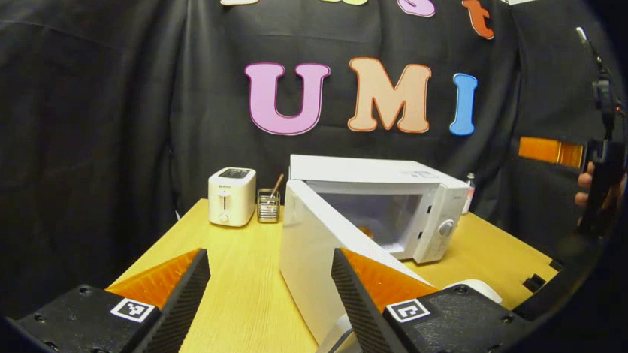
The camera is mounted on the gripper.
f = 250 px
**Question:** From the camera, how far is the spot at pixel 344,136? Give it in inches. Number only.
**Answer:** 34.5

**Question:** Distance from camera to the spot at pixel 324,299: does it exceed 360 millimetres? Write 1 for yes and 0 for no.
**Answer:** 0

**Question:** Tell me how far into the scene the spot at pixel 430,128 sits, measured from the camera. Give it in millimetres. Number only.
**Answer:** 897

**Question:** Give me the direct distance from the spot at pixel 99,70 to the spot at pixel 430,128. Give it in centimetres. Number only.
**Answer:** 117.2

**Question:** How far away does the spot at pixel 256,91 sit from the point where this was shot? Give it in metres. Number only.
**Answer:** 0.819

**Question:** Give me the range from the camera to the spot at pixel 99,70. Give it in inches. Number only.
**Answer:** 15.1

